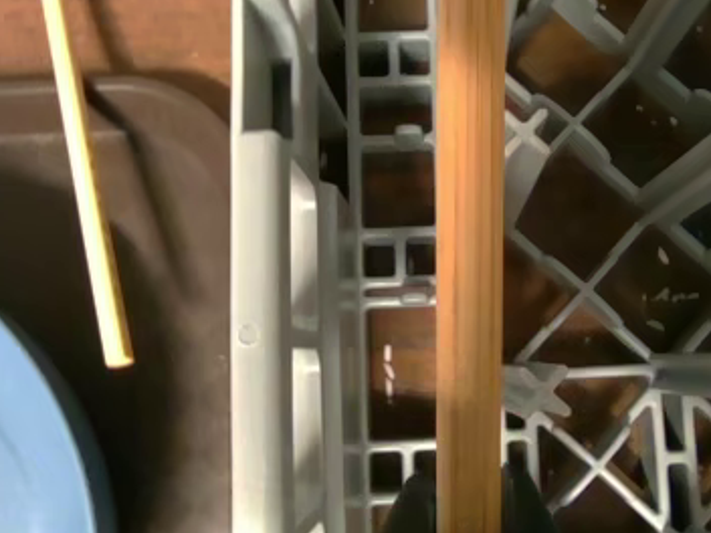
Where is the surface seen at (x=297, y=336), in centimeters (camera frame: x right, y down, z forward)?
(-1.2, 1.5, 14.5)

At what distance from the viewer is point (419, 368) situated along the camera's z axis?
217 millimetres

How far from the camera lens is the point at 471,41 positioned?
72mm

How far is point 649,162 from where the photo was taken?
219 millimetres

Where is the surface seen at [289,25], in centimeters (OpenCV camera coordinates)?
(-1.4, -5.3, 14.8)

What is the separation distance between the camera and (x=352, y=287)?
0.202m

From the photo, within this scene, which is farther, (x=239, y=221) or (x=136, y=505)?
(x=136, y=505)

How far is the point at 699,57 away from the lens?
22.1cm

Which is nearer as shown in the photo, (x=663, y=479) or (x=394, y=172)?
(x=663, y=479)

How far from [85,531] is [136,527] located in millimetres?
45

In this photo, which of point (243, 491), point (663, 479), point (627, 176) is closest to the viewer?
point (243, 491)

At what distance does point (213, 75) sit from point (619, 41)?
142mm

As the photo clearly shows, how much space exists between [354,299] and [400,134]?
0.177 feet

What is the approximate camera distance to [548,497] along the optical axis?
193 millimetres

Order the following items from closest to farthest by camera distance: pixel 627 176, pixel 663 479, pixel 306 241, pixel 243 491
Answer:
pixel 243 491 < pixel 306 241 < pixel 663 479 < pixel 627 176

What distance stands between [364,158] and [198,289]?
2.80 inches

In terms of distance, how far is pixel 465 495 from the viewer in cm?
7.4

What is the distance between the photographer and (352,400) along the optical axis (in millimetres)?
200

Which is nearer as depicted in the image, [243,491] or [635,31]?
[243,491]

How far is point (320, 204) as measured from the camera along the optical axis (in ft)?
0.553

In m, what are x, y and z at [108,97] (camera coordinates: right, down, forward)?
(-0.084, -0.058, 0.241)

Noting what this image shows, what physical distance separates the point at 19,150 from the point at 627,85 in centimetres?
21.3

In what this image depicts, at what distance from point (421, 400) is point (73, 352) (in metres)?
0.117
